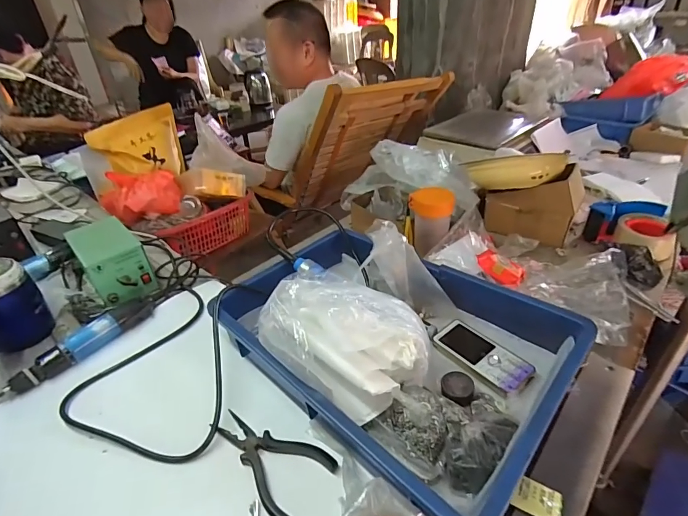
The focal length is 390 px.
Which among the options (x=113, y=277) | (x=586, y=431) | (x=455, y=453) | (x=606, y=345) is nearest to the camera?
(x=455, y=453)

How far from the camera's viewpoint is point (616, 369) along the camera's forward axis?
514 mm

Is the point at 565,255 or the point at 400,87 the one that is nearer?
the point at 565,255

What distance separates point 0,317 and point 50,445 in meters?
0.224

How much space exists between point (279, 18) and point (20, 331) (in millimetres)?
1156

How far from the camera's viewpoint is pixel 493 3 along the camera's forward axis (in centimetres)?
140.6

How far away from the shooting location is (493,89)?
61.13 inches

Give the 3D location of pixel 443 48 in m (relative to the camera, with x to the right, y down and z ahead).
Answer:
(0.381, -0.806, 1.501)

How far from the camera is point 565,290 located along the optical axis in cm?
60.5

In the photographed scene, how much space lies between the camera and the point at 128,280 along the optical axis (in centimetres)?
67.9

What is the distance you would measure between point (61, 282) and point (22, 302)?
6.25 inches

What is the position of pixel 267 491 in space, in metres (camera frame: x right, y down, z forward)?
(-0.080, 0.244, 0.408)

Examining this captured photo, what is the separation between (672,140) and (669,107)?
236mm

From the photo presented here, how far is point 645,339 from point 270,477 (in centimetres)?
55.0

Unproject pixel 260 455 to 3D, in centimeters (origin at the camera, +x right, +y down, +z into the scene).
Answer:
(-9.4, 22.2, 43.9)

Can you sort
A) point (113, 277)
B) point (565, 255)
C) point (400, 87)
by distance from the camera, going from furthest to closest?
point (400, 87) → point (565, 255) → point (113, 277)

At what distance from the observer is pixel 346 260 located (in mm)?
740

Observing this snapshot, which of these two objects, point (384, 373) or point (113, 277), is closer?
point (384, 373)

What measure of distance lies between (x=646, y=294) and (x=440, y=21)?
1.241 m

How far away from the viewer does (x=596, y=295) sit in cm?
57.2

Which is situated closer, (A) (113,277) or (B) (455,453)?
(B) (455,453)

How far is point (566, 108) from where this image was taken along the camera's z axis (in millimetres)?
1411

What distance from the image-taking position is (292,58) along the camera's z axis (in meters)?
1.340
